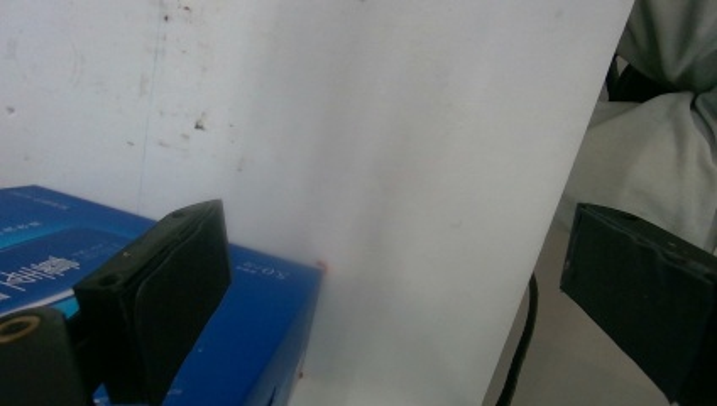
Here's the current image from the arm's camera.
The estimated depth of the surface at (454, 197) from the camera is 25.1cm.
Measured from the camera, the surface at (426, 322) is 26.9cm away.
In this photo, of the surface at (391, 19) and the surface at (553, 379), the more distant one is the surface at (553, 379).
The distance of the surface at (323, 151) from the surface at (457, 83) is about 9.9cm.
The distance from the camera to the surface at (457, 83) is 23.8cm.
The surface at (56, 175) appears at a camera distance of 28.3cm.
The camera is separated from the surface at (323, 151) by 25.5cm.
